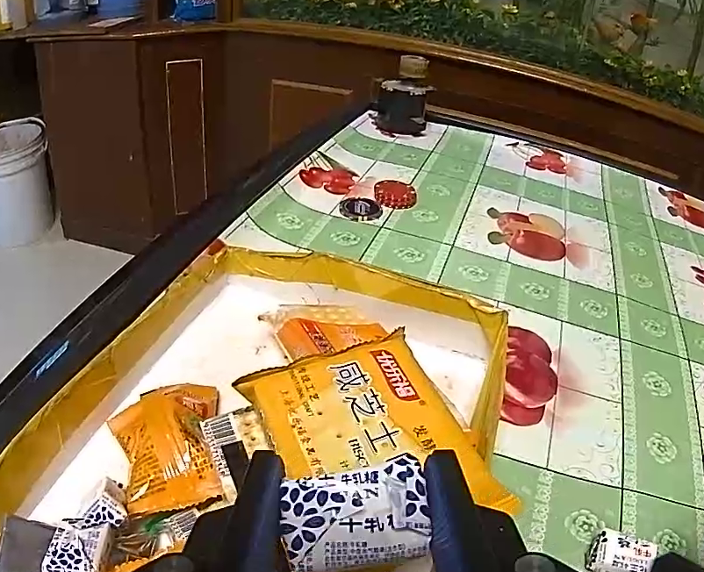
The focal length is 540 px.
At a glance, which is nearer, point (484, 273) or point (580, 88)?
point (484, 273)

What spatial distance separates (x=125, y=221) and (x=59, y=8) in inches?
28.05

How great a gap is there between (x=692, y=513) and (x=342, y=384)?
0.215 metres

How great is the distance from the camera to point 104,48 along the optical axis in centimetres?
126.5

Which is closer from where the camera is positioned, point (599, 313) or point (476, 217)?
point (599, 313)

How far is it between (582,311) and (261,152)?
1265 millimetres

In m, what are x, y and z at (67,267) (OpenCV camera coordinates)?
(-0.914, -0.074, 1.574)

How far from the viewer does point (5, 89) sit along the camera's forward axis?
1605 millimetres

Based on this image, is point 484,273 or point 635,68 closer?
point 484,273

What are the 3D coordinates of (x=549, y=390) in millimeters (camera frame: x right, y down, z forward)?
(120, 63, 311)

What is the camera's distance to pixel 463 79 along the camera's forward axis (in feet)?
4.016

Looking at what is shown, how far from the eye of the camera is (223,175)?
157.6 cm

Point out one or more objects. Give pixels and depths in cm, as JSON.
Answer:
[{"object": "large orange cracker bag", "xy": [353, 409], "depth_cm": 20.0}, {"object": "dark jar", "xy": [403, 97], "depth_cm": 60.8}]

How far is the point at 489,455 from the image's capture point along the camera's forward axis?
8.71 inches

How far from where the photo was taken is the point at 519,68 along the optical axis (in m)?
1.162

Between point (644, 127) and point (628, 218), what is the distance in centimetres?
80.3

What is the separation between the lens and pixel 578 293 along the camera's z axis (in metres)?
0.398

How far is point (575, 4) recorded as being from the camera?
1.113 metres
